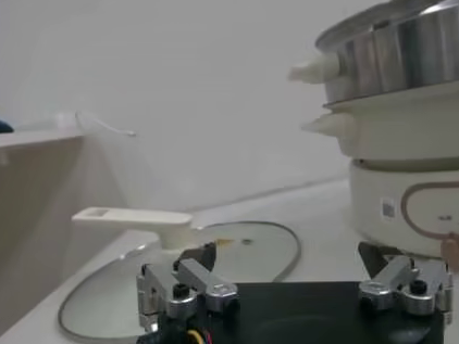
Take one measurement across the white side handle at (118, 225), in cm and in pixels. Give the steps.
Physical size ≈ 14.0 cm
Opposite edges: (74, 222), (191, 232)
Size in the image = √((191 − 74)² + (232 − 222)²) = 117 px
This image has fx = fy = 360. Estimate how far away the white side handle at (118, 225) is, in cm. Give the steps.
Depth = focal length × physical size / size in the image = 360 × 14.0 / 117 = 43.1 cm
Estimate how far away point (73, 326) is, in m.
0.357
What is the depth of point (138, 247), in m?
0.574
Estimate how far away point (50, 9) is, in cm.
67.8
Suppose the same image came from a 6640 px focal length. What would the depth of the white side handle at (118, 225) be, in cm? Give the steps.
Depth = focal length × physical size / size in the image = 6640 × 14.0 / 117 = 794.5 cm
